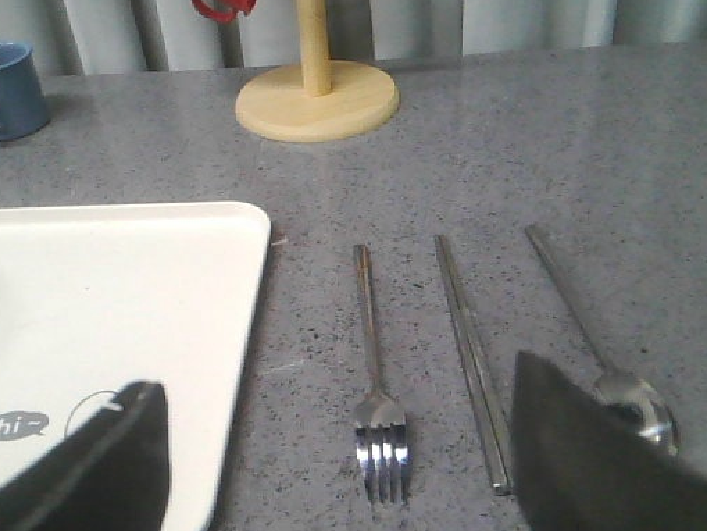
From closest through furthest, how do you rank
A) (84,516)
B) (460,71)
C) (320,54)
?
(84,516), (320,54), (460,71)

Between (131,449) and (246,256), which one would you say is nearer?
(131,449)

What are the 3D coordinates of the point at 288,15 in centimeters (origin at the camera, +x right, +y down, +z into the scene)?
(-6.5, -24.7, 66.8)

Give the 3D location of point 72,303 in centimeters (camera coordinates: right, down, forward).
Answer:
(-17.1, 2.3, 41.6)

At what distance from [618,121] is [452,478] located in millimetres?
369

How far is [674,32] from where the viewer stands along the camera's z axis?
26.90 inches

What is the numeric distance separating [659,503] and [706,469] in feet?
0.88

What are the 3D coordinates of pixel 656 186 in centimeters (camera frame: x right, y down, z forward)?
(21.0, -5.5, 48.3)

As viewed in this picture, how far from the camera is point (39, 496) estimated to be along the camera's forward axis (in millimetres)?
79

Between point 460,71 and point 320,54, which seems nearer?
point 320,54

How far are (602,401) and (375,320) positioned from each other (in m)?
0.12

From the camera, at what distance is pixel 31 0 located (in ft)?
2.22

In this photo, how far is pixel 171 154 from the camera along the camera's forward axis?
0.56 meters

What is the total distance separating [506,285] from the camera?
1.345 feet

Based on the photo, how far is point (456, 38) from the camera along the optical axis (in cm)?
69.9

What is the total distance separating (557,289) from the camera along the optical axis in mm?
405

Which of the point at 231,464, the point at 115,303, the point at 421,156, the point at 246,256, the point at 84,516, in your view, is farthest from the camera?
the point at 421,156

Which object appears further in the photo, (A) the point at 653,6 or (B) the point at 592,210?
(A) the point at 653,6

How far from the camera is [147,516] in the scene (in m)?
0.10

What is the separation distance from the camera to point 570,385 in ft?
0.35

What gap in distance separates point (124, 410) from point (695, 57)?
0.69m

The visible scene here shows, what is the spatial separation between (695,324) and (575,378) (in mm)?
80

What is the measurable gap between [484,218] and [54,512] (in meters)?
0.41
